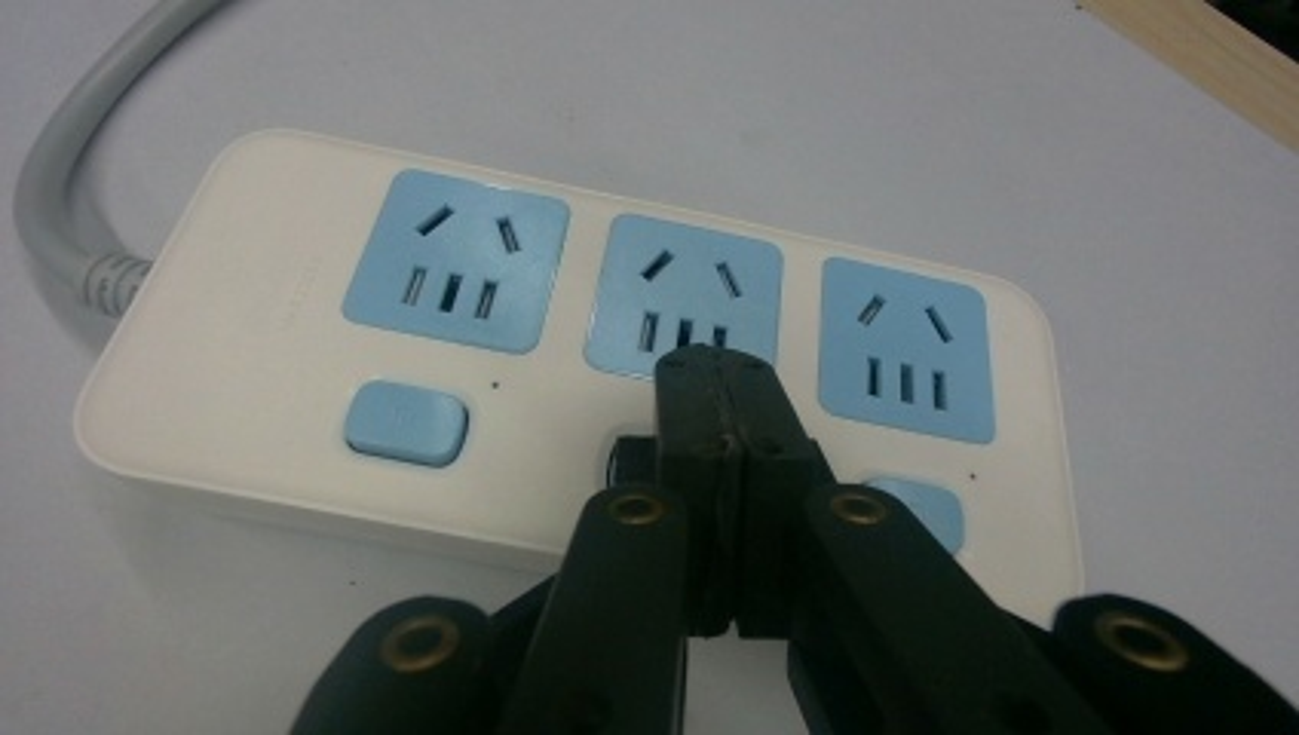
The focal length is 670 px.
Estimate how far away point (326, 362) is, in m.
0.109
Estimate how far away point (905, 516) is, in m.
0.069
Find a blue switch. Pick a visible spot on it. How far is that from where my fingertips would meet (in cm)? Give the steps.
Where the fingertips would meet: at (701, 405), depth ~ 11.2 cm
Blue switch: at (409, 421), depth ~ 10.5 cm
Ahead = object depth - fingertip depth = 10.5 - 11.2 = -0.7 cm
Right of the fingertips ~ -4.7 cm
Down from the fingertips ~ 0.2 cm
Distance = sqrt(ahead**2 + right**2 + down**2) = sqrt((-0.7)**2 + (-4.7)**2 + 0.2**2) = 4.8 cm
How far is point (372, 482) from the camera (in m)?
0.103
